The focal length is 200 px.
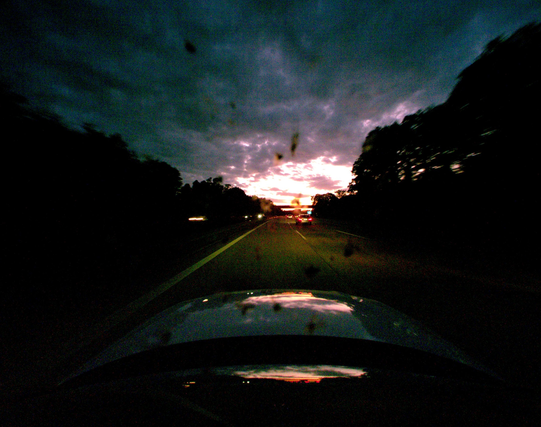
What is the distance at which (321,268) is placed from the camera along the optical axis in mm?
5466

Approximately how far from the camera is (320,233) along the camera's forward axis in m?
15.0

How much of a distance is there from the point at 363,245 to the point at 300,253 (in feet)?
12.1

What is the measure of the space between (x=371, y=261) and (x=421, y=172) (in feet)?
183

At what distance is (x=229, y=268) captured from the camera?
5570mm

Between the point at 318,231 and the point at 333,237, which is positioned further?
the point at 318,231

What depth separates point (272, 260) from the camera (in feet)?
21.3

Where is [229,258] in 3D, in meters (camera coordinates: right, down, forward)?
(-1.54, 1.55, 6.94)

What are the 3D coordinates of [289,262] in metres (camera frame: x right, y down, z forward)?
(0.45, 1.50, 6.16)

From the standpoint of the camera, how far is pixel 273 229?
19.3m

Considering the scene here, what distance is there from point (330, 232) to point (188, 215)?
60.3m

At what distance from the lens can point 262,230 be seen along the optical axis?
718 inches

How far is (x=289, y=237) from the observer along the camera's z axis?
42.1 ft

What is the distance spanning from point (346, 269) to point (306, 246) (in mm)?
3894

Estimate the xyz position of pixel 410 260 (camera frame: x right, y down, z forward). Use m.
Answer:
(4.26, 1.48, 6.33)

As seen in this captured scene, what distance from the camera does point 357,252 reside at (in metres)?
7.62

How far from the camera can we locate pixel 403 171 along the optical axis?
6036cm

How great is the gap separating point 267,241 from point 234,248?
2.30 m

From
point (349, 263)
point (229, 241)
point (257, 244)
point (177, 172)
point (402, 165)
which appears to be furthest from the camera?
point (177, 172)

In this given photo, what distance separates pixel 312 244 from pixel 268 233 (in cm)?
612

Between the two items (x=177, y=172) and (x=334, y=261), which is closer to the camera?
(x=334, y=261)

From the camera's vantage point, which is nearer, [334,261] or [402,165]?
[334,261]

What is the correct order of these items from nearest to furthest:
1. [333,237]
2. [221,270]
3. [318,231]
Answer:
[221,270] → [333,237] → [318,231]
